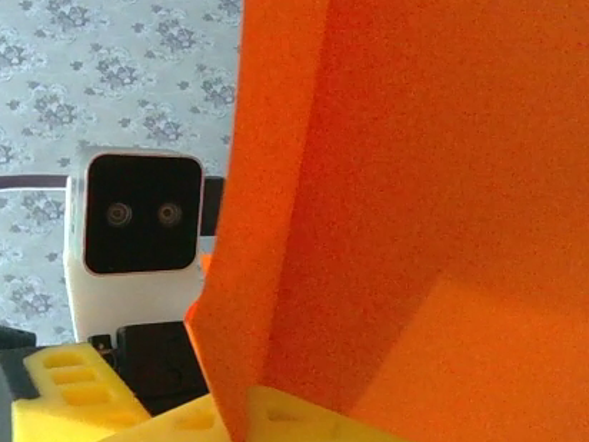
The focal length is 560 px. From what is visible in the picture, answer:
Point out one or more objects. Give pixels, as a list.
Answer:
- paper [463, 189]

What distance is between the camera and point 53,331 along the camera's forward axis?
635 mm

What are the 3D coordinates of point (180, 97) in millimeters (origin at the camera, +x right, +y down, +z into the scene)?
(-139, -150, 668)

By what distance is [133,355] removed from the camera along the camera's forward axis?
18.3 cm

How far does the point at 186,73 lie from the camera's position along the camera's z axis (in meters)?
0.67

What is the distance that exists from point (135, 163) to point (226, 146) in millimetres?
516

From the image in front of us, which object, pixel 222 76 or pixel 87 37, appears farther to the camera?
pixel 222 76

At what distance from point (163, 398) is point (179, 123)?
1.721 ft

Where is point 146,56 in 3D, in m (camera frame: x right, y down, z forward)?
(-0.177, -0.197, 0.647)

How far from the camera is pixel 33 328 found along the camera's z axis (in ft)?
2.05

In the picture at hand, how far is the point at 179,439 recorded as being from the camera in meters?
0.07

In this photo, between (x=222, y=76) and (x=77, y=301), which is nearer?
(x=77, y=301)

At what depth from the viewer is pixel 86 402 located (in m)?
0.12

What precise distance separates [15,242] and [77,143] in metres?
0.14

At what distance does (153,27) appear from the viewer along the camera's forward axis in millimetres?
646

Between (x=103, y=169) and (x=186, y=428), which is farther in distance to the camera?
(x=103, y=169)

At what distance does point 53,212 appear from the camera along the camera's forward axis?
62.6cm

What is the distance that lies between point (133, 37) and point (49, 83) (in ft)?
0.37
